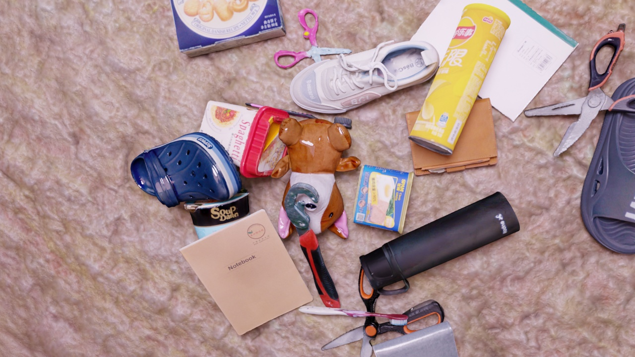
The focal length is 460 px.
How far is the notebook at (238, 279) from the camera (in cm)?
75.3
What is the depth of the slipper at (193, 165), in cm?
72.7
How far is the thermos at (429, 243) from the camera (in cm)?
72.5
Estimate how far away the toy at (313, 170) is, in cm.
73.1
